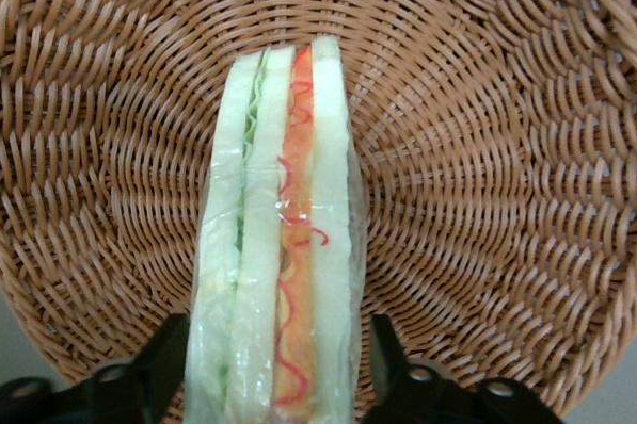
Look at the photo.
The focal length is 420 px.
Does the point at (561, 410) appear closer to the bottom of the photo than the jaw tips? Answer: Yes.
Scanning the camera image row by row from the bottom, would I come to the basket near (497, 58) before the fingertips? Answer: No.
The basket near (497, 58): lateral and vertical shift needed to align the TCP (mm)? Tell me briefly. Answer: Jog 97 mm to the right and 110 mm up.
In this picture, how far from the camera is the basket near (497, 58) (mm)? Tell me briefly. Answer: About 188 mm.
